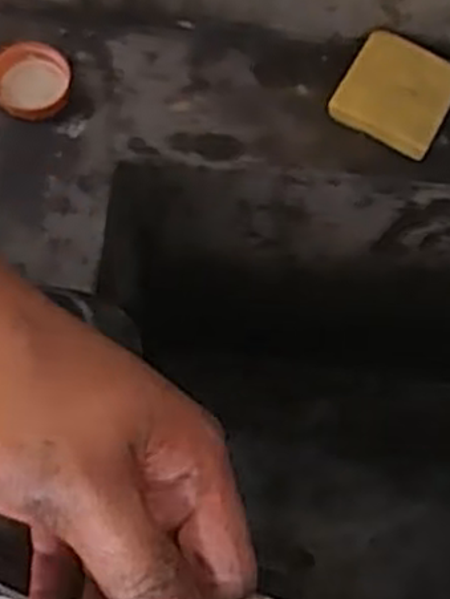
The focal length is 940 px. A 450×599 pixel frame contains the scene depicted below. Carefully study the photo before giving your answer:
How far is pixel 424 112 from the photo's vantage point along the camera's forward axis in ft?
2.089

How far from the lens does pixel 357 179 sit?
25.93 inches

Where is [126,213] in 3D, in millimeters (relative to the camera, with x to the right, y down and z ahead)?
(-76, -68, 751)

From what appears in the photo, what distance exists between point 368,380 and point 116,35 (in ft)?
1.742

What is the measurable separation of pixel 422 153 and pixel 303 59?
11.7 centimetres

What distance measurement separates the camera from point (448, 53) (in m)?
0.668

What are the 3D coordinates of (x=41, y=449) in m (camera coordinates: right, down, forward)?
(-0.049, 0.040, 0.263)

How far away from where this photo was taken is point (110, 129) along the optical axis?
0.677m

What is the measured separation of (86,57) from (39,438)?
48.4 centimetres

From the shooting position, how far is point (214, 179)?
674 mm

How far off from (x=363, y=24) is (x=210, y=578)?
1.563 ft

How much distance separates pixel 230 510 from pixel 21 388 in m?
0.076

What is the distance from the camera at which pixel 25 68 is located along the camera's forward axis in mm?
681

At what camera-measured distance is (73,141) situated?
673 mm

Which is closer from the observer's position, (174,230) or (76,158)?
(76,158)

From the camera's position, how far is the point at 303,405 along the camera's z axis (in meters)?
1.115

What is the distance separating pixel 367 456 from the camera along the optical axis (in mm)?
1126

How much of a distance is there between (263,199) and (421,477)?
0.543 metres

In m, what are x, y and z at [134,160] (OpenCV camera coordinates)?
(-0.062, -0.098, 0.668)
